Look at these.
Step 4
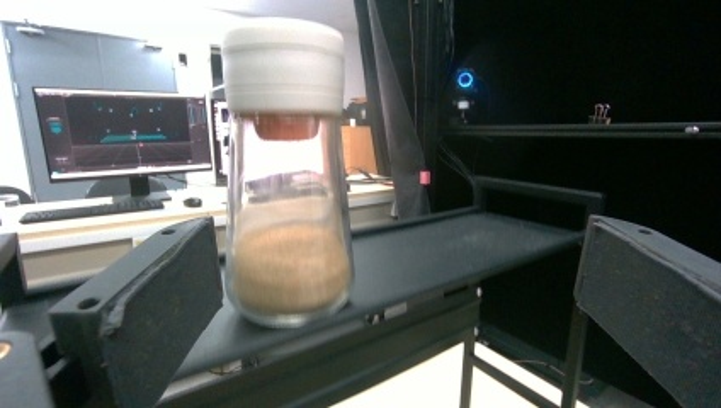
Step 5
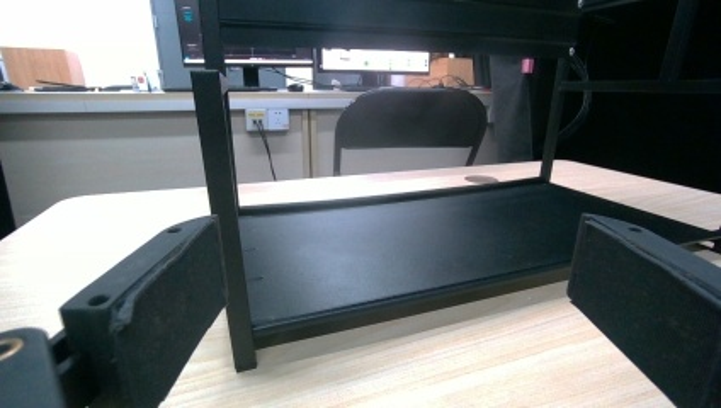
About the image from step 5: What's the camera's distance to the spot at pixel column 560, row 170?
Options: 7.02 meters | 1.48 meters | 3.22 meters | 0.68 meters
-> 0.68 meters
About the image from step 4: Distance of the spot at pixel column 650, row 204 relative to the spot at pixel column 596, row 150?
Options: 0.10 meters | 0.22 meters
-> 0.22 meters
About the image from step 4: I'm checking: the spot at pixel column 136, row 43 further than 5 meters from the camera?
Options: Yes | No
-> No
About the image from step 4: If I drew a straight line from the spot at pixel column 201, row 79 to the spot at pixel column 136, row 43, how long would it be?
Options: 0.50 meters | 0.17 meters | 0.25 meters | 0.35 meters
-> 0.50 meters
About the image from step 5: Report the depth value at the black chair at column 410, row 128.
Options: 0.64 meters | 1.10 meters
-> 1.10 meters
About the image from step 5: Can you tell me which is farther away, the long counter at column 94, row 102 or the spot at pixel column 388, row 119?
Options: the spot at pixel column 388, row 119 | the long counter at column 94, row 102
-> the long counter at column 94, row 102
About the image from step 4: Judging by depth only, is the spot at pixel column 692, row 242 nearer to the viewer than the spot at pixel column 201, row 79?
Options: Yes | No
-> Yes
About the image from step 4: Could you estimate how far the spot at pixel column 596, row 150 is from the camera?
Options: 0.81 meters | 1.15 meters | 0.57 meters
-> 1.15 meters
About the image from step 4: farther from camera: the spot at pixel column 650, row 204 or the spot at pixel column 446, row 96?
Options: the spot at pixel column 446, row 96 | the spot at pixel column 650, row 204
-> the spot at pixel column 446, row 96
